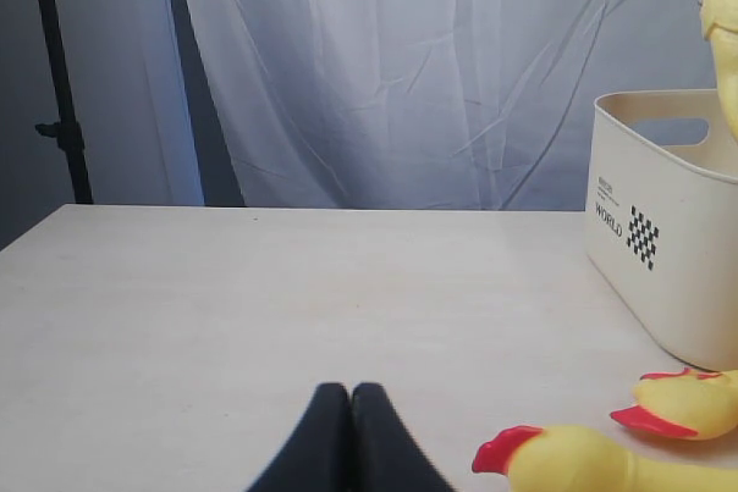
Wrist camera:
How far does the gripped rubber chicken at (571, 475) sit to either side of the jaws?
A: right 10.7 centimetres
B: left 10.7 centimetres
A
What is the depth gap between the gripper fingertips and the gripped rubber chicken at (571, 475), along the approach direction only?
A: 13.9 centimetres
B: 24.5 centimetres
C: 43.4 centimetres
A
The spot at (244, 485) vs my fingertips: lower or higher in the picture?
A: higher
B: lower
B
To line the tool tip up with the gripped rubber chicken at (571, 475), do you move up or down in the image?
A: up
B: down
B
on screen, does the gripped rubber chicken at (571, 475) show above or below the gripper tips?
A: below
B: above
A
